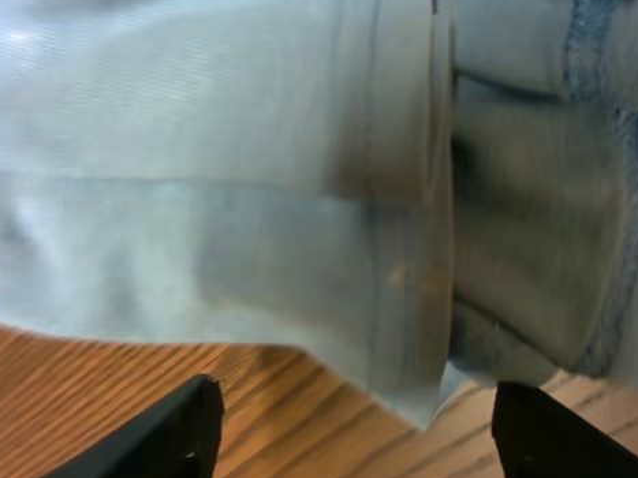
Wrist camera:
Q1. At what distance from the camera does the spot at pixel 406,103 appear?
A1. 7.7 cm

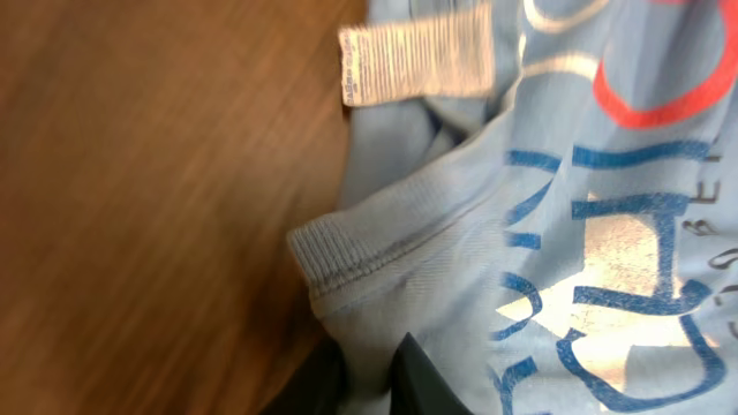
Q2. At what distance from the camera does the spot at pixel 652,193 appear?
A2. 13.3 cm

